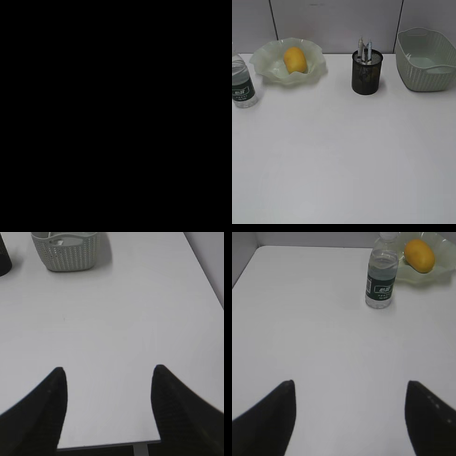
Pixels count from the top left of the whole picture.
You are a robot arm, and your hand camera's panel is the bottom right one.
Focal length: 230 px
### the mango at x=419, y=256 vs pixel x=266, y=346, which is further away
the mango at x=419, y=256

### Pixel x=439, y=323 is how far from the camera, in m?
0.481m

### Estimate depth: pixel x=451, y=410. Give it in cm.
9.0cm

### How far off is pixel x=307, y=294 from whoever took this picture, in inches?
21.4in

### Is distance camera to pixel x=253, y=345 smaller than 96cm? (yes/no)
yes

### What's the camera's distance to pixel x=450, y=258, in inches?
22.8in

